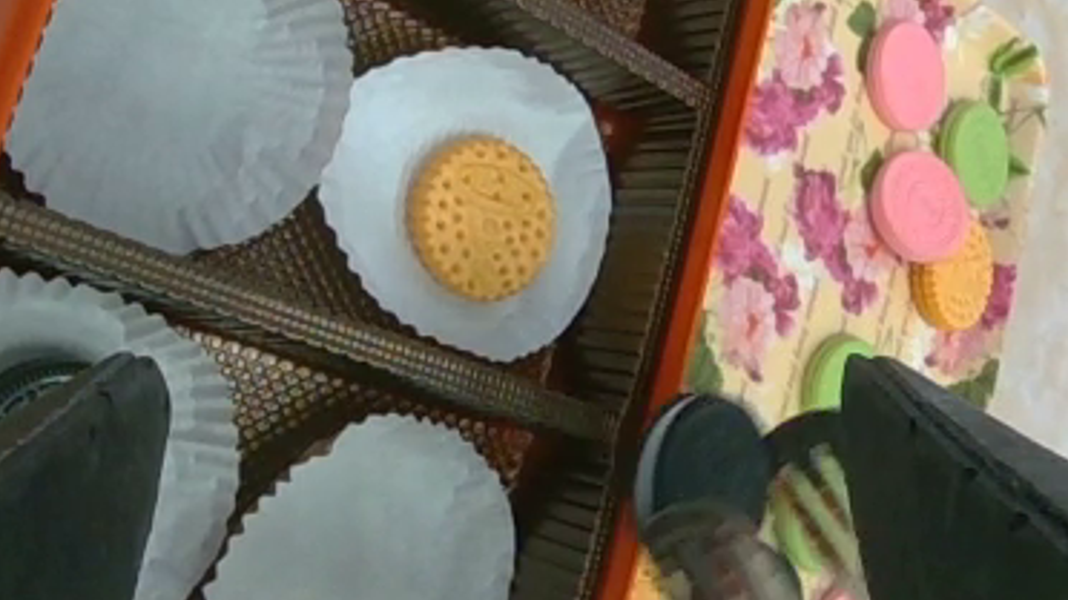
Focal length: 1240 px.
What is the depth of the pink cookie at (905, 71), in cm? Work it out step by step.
Physical size ~ 4.4 cm
Edge pixels: (905, 21), (905, 130)
Apparent size = 130 - 21 = 109 px
Depth = focal length * physical size / apparent size = 1240 * 4.4 / 109 = 50.1 cm
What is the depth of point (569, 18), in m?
0.349
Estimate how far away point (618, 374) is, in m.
0.365
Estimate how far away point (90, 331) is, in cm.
29.4
